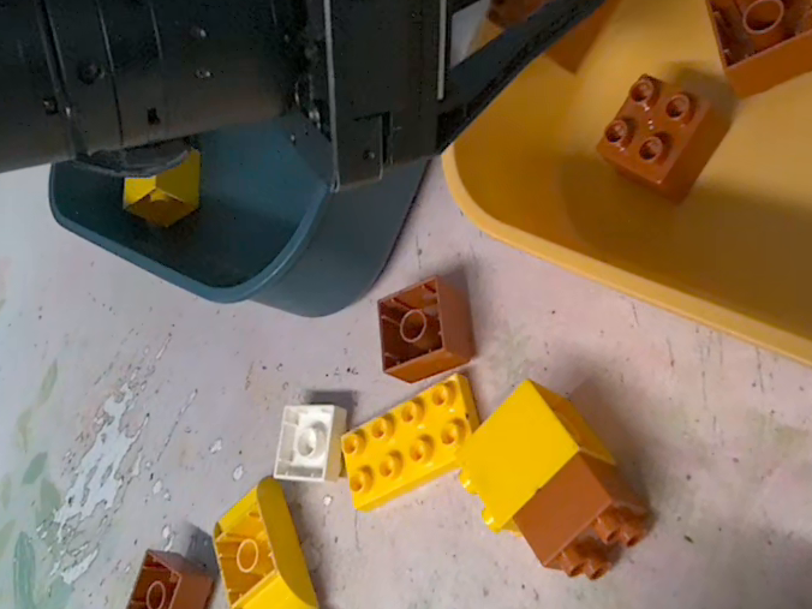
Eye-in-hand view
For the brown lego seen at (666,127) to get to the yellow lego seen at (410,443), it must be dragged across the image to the left.
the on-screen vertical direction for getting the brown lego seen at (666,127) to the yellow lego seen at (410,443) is down
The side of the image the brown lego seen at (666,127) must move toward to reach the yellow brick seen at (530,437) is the left.
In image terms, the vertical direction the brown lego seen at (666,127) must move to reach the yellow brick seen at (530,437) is down.
